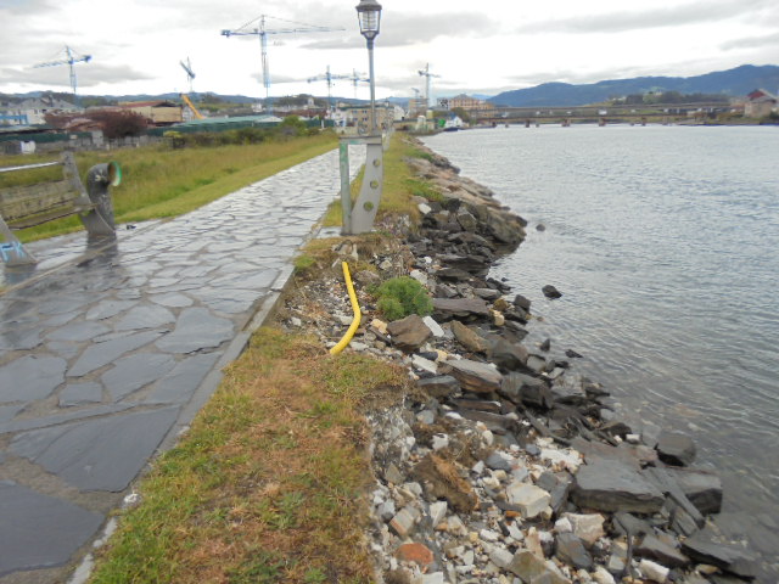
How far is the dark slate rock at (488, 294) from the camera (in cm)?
822.0
